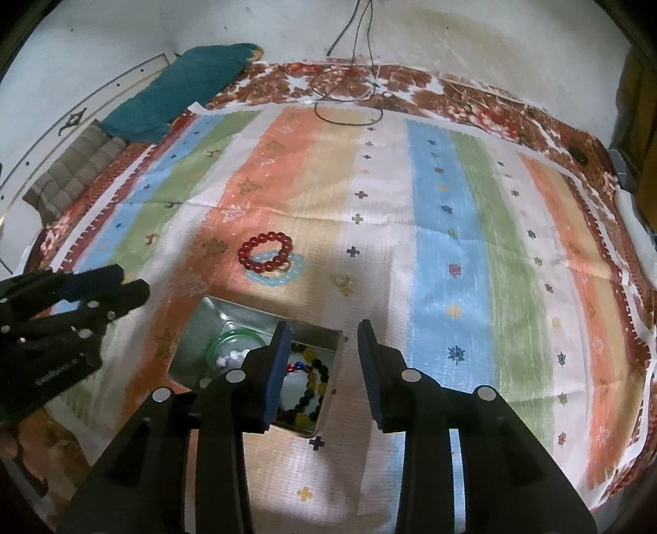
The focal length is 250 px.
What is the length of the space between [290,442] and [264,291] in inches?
6.91

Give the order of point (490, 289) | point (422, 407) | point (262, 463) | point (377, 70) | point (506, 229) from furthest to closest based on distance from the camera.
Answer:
point (377, 70) > point (506, 229) > point (490, 289) > point (262, 463) > point (422, 407)

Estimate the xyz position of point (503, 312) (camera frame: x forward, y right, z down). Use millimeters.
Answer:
(272, 232, 57)

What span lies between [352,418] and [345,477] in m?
0.063

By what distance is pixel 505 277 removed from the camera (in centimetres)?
29.9

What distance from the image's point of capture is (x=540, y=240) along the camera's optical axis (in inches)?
13.34

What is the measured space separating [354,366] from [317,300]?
88 millimetres

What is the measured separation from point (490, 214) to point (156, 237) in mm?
566

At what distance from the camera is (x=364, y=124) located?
0.512m

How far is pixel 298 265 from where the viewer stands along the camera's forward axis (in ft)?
1.037

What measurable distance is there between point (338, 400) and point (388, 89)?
0.823 metres

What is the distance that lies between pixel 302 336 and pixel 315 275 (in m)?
0.094

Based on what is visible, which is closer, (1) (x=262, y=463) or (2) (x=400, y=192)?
(1) (x=262, y=463)

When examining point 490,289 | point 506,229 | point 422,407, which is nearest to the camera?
point 422,407

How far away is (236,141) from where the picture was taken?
0.491m

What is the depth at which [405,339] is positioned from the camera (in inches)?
10.21

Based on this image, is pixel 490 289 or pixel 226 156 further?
pixel 226 156

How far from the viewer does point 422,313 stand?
0.277 metres

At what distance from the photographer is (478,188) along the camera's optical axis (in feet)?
1.323

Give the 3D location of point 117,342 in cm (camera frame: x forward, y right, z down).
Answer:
(24.2, -28.3, 9.9)

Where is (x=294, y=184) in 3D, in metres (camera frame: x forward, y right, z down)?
(0.401, -0.056, -0.140)

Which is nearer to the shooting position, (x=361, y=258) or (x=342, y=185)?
(x=361, y=258)

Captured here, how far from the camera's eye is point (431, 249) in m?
0.322
